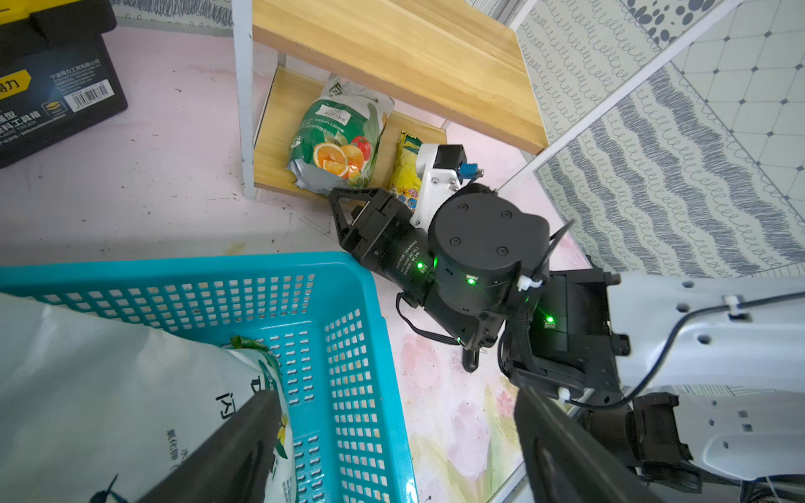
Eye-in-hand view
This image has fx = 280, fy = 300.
left/right + up/down from the gripper's centerline to the green fertilizer bag near (334, 140)
Report lengths in m. Answer in a sentence.
I'd say 0.072 m to the left and 0.042 m up.
Is the green fertilizer bag near (334, 140) still farther away than 0.4 m along the line the tool tip is pointing? (yes/no)
No
Can you tell how far the teal basket near (349, 278) is from the camera? Report lengths in m. Answer in a sentence.
The depth is 0.270 m.
What left-right shift would put the TCP in line with the teal basket near (349, 278)? Report lengths in m. Tell me briefly.
0.046 m to the left or so.
